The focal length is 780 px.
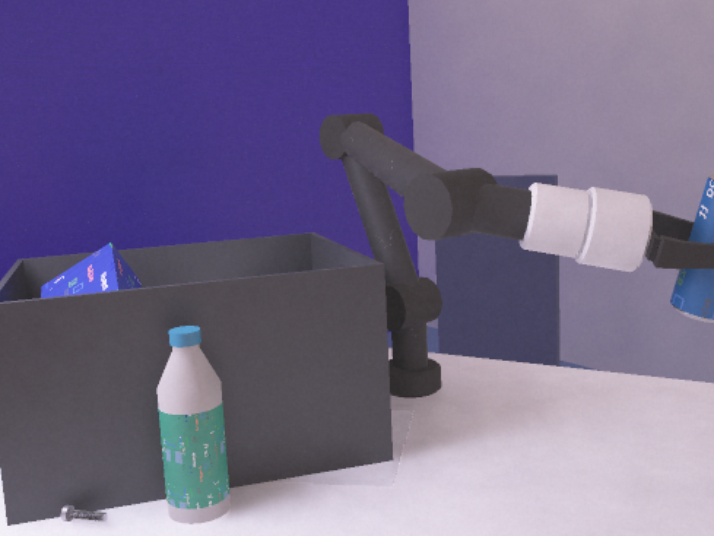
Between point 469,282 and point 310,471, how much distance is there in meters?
1.872

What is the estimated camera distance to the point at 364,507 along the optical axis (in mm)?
766

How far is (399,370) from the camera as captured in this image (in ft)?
3.514

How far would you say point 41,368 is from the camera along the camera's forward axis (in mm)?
739

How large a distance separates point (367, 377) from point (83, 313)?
0.302 m

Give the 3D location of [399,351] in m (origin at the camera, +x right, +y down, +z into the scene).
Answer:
(0.058, 0.114, 1.072)

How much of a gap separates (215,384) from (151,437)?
0.331 ft

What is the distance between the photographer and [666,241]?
2.262ft

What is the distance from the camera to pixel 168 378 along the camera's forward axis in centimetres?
73.2

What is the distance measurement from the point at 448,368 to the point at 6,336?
661 mm

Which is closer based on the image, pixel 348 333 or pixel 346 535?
pixel 346 535

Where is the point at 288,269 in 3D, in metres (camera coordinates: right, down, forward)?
(-0.097, 0.002, 1.100)

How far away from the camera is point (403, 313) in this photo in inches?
40.83

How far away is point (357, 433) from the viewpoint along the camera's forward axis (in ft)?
2.787

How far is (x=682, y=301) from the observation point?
0.746 metres

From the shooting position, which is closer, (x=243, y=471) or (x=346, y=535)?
(x=346, y=535)

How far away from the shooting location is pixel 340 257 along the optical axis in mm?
961

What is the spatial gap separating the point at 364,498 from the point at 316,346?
6.27 inches

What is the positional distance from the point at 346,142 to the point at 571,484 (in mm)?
513

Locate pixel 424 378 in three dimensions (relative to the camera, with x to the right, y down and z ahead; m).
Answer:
(0.090, 0.149, 1.058)
